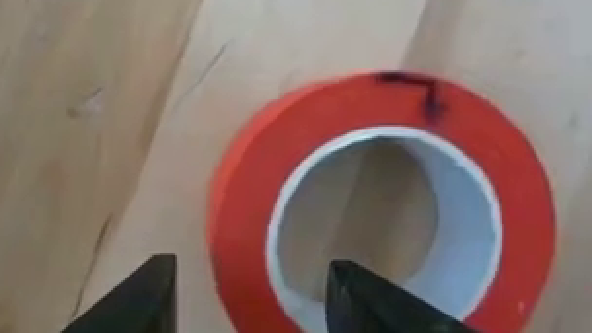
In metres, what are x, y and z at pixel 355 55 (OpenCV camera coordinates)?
(0.013, -0.025, 0.145)

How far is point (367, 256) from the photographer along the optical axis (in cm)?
14.3

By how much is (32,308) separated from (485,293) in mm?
94

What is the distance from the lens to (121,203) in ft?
0.448

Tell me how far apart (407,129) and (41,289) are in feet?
0.281

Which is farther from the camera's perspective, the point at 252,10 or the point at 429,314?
the point at 252,10

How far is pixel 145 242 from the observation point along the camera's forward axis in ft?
0.454

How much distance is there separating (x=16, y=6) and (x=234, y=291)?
0.253ft

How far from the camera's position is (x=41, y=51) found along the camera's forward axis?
130 millimetres

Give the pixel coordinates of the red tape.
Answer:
(386, 228)

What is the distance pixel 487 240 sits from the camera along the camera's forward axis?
0.122m

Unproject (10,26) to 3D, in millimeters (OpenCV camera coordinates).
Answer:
(-61, -30, 128)

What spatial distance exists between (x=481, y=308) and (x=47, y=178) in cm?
9.2

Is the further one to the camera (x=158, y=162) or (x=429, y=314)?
(x=158, y=162)

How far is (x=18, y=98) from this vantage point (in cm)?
13.0

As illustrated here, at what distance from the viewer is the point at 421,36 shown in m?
0.148

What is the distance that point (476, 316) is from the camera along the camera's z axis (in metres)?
0.121
